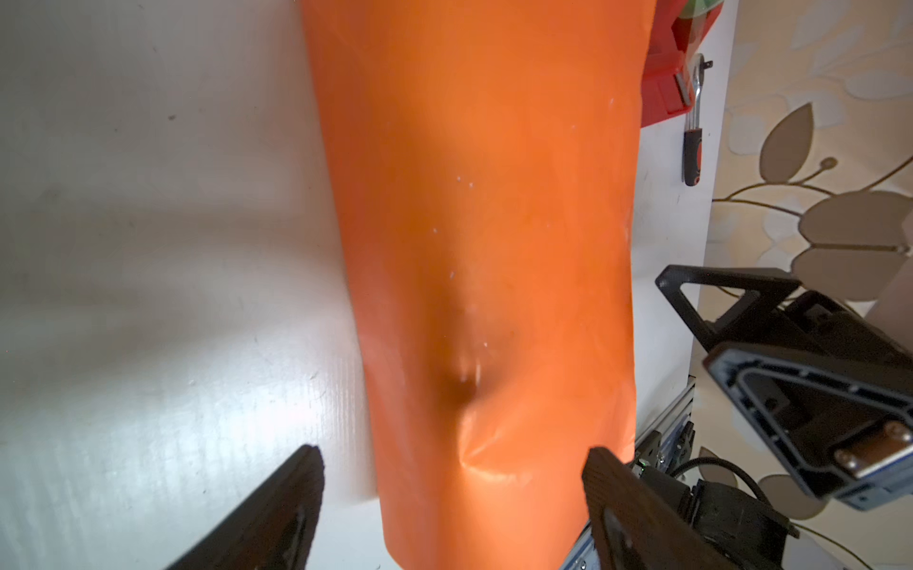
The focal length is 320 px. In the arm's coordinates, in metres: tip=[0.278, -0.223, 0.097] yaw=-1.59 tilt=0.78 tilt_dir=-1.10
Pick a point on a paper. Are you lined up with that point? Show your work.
Paper: at (484, 222)
Spot straight below the gripper: (337, 376)
Gap right in the picture ≈ 0.017 m
Gap up in the picture ≈ 0.068 m
Picture right, in the arm's axes = (cos(yaw), sin(yaw)) = (cos(-1.59), sin(-1.59)) = (-0.019, -1.000)
Picture up, in the arm's axes = (-sin(yaw), cos(yaw)) = (1.000, -0.019)
Move = gap right × picture right + gap up × picture up = 0.017 × (-0.019, -1.000) + 0.068 × (1.000, -0.019) = (0.068, -0.018) m
Target = tip + move = (0.278, -0.223) + (0.068, -0.018) = (0.346, -0.241) m
Distance to move = √(0.068² + (-0.018)²) = 0.070 m
Lined up (within 0.02 m)? 0.070 ≥ 0.02, so no
